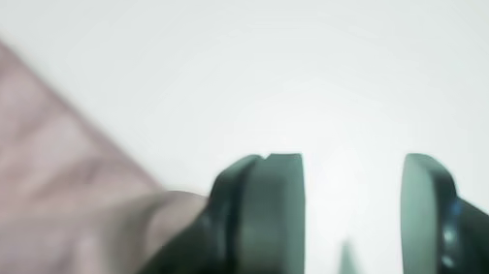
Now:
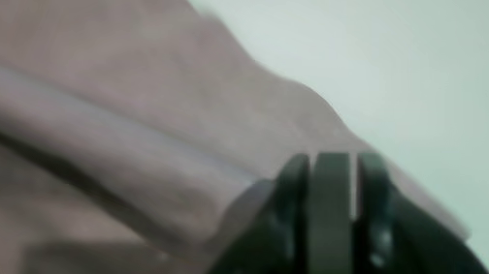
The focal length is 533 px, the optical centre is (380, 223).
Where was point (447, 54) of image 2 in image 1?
[374, 81]
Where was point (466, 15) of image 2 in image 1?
[388, 34]
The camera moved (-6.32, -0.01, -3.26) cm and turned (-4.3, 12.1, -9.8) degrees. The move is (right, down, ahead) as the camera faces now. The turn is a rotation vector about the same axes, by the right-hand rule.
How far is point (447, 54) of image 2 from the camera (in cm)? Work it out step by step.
Match in image 1: (374, 81)
Lens distortion: small
Corrected for the turn = (374, 81) rotated by (4.3, -12.1, 9.8) degrees = (288, 25)
Parallax in x = 288 - 447 = -159 px
Pixels from centre = 288 - 380 = -92 px
Depth = (focal length * move right - pixels from centre * move ahead) / parallax = (533 * (-6.32) - (-92) * (-3.26)) / (-159) = (-3368.56 - 299.92) / (-159) = -3668.48 / (-159) = 23.1 cm
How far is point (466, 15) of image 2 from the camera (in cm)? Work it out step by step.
Match in image 1: (388, 34)
Lens distortion: small
Corrected for the turn = (388, 34) rotated by (4.3, -12.1, 9.8) degrees = (311, -21)
Parallax in x = 311 - 466 = -155 px
Pixels from centre = 311 - 380 = -69 px
Depth = (focal length * move right - pixels from centre * move ahead) / parallax = (533 * (-6.32) - (-69) * (-3.26)) / (-155) = (-3368.56 - 224.94) / (-155) = -3593.5 / (-155) = 23.2 cm
